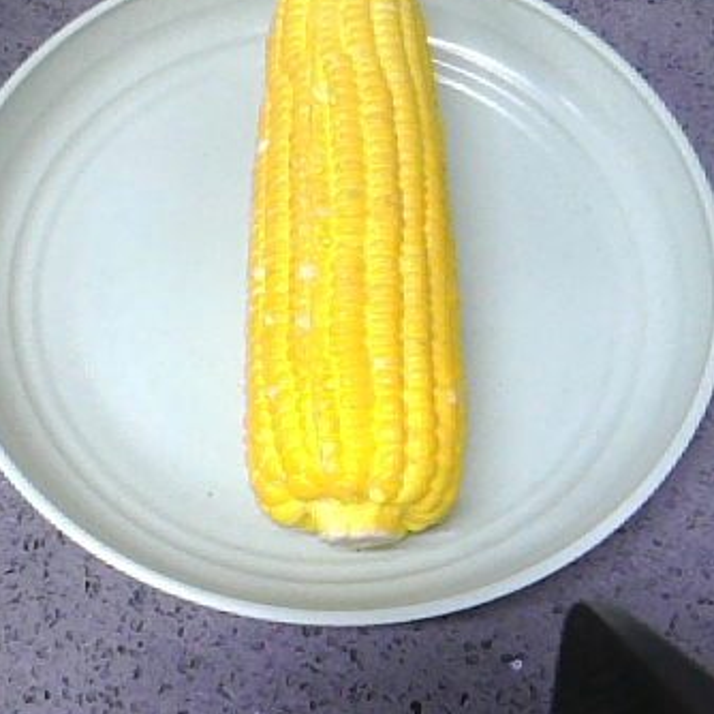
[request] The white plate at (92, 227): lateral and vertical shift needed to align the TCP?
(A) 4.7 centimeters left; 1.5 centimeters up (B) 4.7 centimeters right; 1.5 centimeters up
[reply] A
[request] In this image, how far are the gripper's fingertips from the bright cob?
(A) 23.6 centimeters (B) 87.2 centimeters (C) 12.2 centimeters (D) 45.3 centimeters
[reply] C
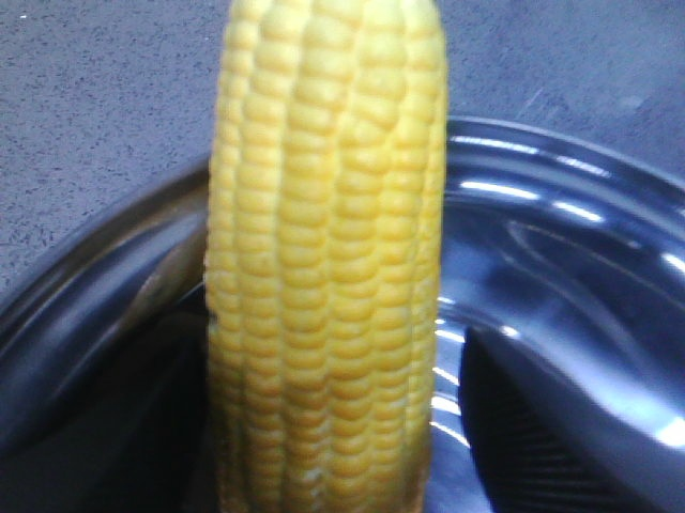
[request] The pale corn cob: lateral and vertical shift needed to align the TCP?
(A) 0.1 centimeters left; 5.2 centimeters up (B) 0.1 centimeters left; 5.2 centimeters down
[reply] A
